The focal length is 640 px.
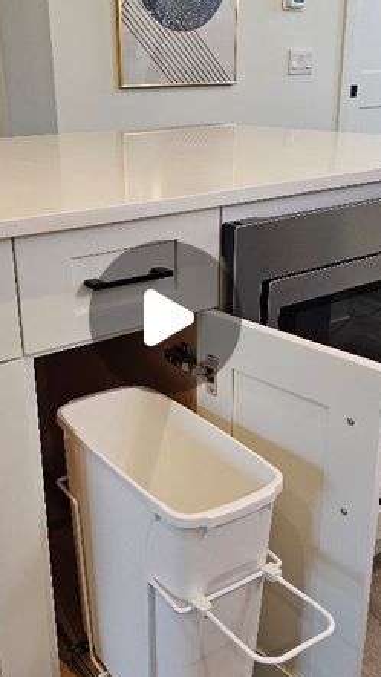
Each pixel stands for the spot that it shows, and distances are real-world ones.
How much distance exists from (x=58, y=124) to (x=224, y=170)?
1.61 meters

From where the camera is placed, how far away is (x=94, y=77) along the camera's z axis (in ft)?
8.19

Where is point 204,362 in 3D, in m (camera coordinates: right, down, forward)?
(0.02, 0.04, 1.02)

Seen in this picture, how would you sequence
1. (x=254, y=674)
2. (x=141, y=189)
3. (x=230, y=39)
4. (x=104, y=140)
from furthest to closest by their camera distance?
(x=230, y=39)
(x=104, y=140)
(x=254, y=674)
(x=141, y=189)

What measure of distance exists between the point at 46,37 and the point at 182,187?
1.80 m

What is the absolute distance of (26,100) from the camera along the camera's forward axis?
8.67 feet

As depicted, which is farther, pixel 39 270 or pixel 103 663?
pixel 103 663

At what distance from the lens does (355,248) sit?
1074 mm

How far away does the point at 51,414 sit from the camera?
1515 millimetres

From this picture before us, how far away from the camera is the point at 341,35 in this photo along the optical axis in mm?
3295

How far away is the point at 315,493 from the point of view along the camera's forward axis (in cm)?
90

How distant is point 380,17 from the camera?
346 centimetres

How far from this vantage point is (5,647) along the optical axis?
914 millimetres

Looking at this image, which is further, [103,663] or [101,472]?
[103,663]

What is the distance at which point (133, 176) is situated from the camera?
1.00 meters

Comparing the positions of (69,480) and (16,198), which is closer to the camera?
(16,198)

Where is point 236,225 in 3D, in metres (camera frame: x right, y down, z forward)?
(0.07, -0.16, 0.92)

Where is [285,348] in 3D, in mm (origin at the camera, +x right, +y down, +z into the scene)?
(126, 13, 864)

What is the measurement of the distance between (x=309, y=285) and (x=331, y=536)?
37cm

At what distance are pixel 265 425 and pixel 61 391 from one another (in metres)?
0.66

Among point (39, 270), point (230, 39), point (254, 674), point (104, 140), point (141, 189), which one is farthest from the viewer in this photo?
point (230, 39)

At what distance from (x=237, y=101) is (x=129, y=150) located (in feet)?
6.16

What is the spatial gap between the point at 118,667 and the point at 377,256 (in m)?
0.78
